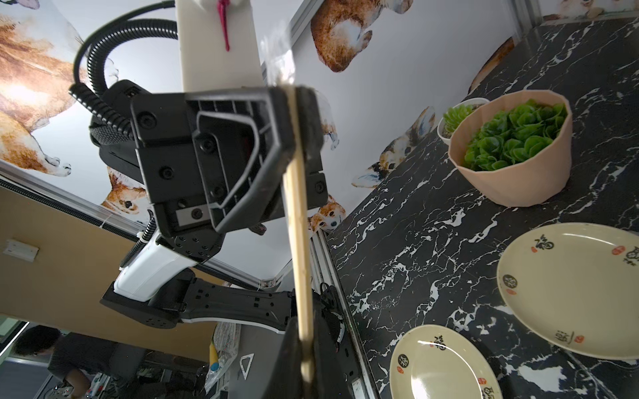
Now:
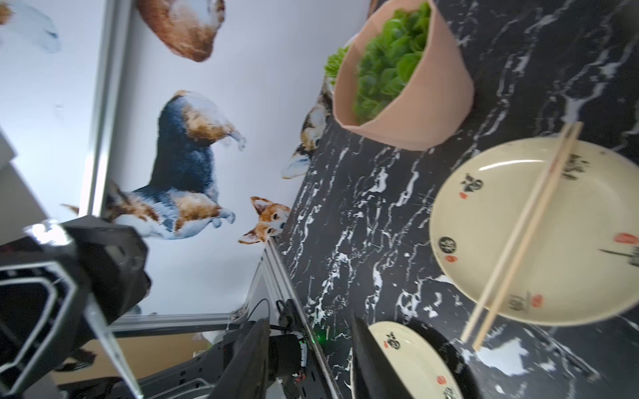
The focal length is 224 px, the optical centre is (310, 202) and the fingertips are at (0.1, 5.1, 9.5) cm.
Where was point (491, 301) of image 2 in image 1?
[541, 329]
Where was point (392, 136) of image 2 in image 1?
[497, 188]
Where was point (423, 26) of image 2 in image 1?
[557, 121]
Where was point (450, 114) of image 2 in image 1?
[546, 189]
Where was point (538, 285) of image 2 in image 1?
[581, 329]
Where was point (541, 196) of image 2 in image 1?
[602, 268]
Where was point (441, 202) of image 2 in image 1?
[512, 249]
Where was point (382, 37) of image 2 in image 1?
[515, 115]
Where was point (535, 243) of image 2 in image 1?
[588, 300]
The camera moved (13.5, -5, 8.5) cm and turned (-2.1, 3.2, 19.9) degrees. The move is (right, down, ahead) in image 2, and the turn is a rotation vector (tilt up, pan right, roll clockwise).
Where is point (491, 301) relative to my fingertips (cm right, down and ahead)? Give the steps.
In image 1: (541, 329)
Lens distortion: small
Without the rotation = (541, 329) rotated by (2.1, -3.2, -19.9) degrees = (539, 234)
Shift in y = 234 - 301 = -67 px
Pixels from centre = 234 - 202 = 32 px
Depth = (focal length · move down - pixels from centre · move ahead) / shift = (224 · (-5) - 32 · 8.5) / (-67) = (-1120 - 272) / (-67) = -1392 / (-67) = 20.8 cm
Right of the camera ≈ 16.9 cm
Down from the camera ≈ 8.6 cm
Offset = (right, down, depth) - fingertips = (16.9, 8.6, 20.8) - (0.1, 5.1, 9.5) = (16.8, 3.5, 11.3) cm
If I closed now, would that point be between the fingertips? no
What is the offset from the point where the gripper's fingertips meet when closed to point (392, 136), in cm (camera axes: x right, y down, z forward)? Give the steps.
In image 1: (497, 188)
Lens distortion: small
Without the rotation = (497, 188) rotated by (2.1, -3.2, -19.9) degrees = (462, 122)
Shift in x = 462 - 392 = 70 px
Pixels from centre = 462 - 310 = 152 px
Depth = (focal length · move right - pixels from centre · move ahead) / shift = (224 · 13.5 - 152 · 8.5) / 70 = (3024 - 1292) / 70 = 1732 / 70 = 24.7 cm
Right of the camera ≈ 9.1 cm
Down from the camera ≈ -6.8 cm
Offset = (right, down, depth) - fingertips = (9.1, -6.8, 24.7) - (0.1, 5.1, 9.5) = (9.0, -11.9, 15.2) cm
If I closed now, would that point be between the fingertips? no
